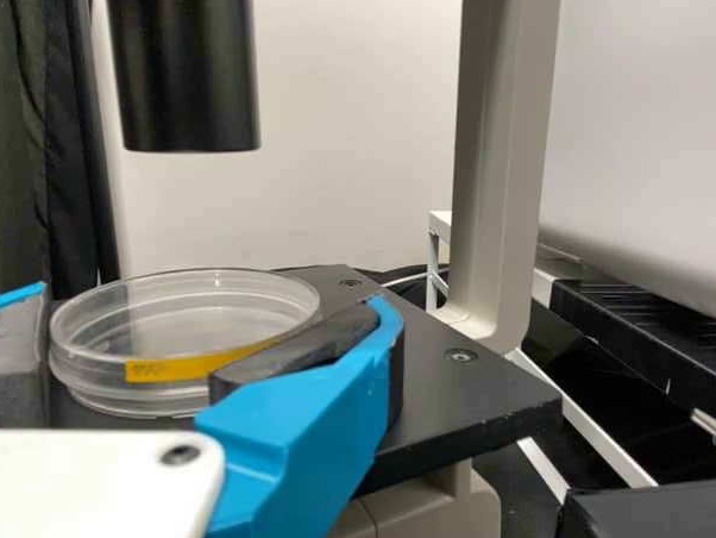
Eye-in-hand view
Of point [385, 41] and point [61, 113], the more distant from the viewpoint is point [385, 41].
Of point [513, 214] and point [278, 124], the more distant from the viewpoint is point [278, 124].
The range from the camera to point [427, 58] is 105.1 cm.
The depth at point [314, 27] is 97.1 cm.
The z-distance from the camera to point [301, 262] is 109.5 cm.
